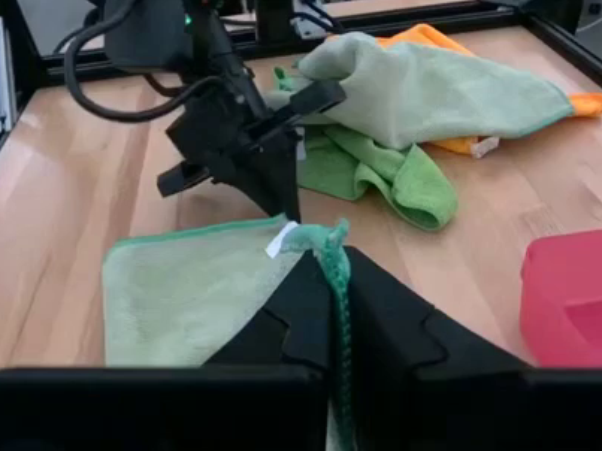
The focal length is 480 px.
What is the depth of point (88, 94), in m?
0.666
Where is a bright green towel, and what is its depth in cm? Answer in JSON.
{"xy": [347, 165], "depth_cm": 47.5}
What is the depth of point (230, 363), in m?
0.058
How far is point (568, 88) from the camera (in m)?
0.564
